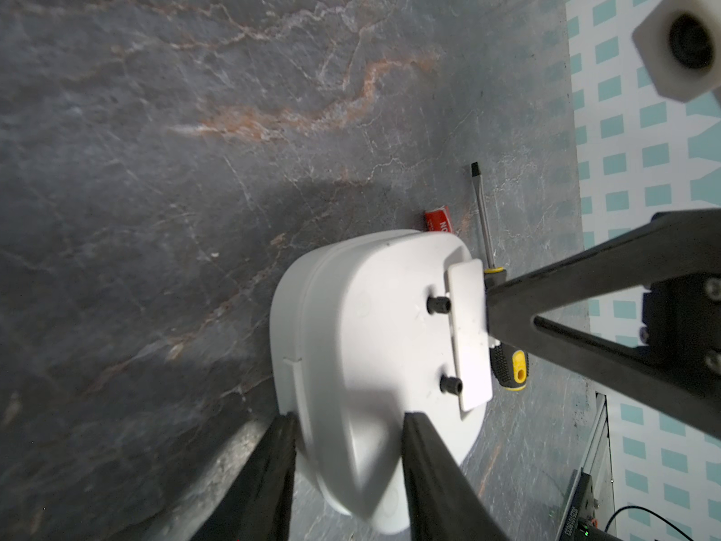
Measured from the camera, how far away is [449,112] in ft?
0.68

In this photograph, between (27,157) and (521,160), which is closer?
(27,157)

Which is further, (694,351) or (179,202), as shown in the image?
(694,351)

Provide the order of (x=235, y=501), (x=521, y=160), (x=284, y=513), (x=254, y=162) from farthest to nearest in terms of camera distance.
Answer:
(x=521, y=160), (x=254, y=162), (x=284, y=513), (x=235, y=501)

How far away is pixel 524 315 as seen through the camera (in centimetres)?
13.1

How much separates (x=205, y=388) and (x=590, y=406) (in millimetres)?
608

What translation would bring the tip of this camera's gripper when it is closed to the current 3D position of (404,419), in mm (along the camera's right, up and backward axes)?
(19, 5, 0)

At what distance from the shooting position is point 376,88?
15.4 centimetres

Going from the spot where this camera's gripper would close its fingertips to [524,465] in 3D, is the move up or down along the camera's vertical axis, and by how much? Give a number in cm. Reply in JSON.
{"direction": "down", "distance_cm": 11.6}

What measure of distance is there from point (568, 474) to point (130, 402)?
0.49m

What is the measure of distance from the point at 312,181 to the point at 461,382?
0.313ft

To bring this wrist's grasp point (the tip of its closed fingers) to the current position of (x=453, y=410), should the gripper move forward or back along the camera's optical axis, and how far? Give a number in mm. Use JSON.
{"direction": "forward", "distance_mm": 28}

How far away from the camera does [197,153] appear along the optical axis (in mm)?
91

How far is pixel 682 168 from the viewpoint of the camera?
19.20 inches

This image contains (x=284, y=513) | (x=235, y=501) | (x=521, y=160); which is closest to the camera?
(x=235, y=501)

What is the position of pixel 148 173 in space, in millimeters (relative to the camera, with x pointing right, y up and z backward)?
(-60, 26, -82)

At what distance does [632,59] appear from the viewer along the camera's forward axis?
1.650 feet

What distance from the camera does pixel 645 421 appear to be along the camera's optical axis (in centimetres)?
56.1

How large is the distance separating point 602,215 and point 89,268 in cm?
69.7

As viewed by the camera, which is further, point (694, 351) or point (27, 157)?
point (694, 351)

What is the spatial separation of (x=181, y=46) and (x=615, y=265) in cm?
15.9

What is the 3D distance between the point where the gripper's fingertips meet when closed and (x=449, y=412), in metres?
0.05

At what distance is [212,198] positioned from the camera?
0.10 m

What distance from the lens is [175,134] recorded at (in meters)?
0.09

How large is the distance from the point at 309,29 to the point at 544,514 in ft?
1.43

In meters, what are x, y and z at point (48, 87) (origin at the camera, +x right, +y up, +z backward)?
(-0.075, 0.041, -0.067)

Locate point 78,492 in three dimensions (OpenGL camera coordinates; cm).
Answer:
(-6.9, -5.1, -7.1)
